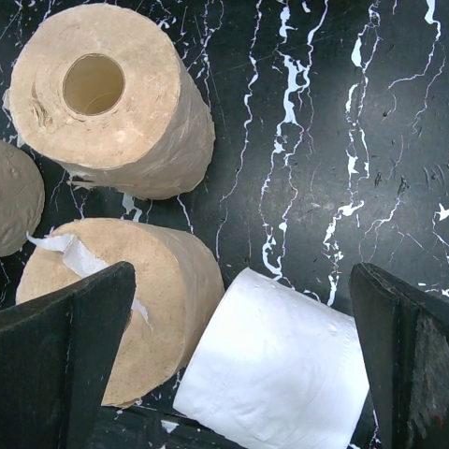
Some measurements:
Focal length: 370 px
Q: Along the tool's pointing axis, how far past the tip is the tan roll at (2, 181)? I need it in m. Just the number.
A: 0.130
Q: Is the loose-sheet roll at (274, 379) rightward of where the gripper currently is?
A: Yes.
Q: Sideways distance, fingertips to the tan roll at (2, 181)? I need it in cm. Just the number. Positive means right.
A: -19.3
